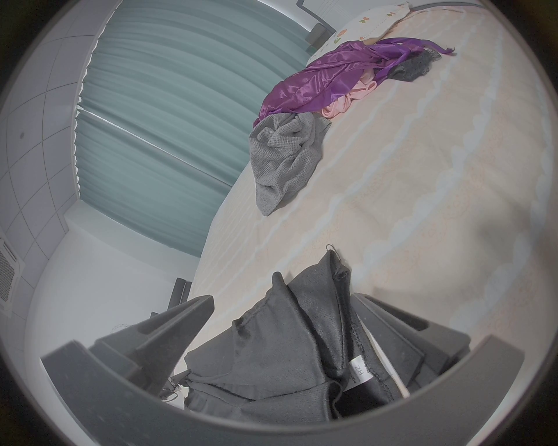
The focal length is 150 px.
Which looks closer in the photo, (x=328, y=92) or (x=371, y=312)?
(x=371, y=312)

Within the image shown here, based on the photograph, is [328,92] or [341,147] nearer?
[341,147]

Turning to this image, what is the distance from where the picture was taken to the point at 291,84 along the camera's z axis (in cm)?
26.3

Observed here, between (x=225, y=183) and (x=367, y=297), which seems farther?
(x=225, y=183)

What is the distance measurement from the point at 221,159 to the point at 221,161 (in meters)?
0.018

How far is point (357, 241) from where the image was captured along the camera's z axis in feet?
0.426

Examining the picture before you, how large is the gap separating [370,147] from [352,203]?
8.2cm

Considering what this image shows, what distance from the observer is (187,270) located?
2262 mm

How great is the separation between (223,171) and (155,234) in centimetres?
170.5

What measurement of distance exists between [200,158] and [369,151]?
1.646m

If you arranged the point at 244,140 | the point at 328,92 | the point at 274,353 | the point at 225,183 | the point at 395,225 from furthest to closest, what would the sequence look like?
the point at 225,183 > the point at 244,140 > the point at 328,92 > the point at 274,353 > the point at 395,225

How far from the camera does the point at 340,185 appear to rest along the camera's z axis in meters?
0.178

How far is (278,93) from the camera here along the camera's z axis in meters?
0.274

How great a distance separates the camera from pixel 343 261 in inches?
5.31

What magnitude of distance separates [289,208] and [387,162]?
166 millimetres

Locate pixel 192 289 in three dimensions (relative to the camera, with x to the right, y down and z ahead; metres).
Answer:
(-0.564, 0.433, 0.860)

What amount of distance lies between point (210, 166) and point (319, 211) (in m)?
1.601

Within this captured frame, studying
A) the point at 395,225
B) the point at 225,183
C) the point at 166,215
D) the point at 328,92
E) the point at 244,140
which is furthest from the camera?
the point at 166,215

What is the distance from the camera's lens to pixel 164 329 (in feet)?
0.149

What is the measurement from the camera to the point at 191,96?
3.183ft

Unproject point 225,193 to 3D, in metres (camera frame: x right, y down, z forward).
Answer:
(-0.616, -0.347, 1.690)

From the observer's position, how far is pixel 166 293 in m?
1.925

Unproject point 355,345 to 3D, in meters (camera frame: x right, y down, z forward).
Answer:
(0.058, 0.092, 0.087)
